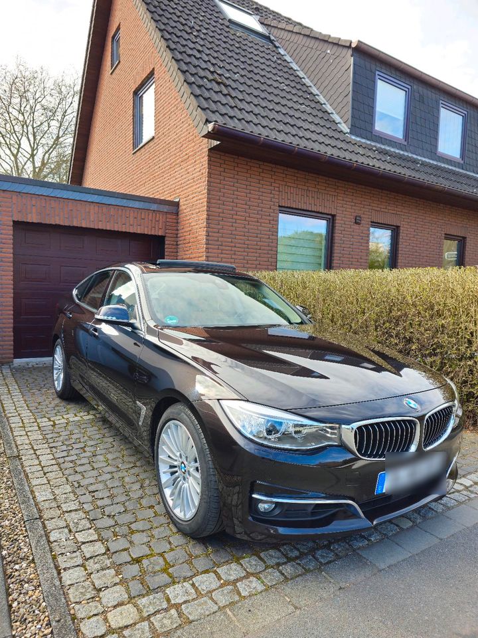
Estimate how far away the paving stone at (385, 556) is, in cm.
242.8
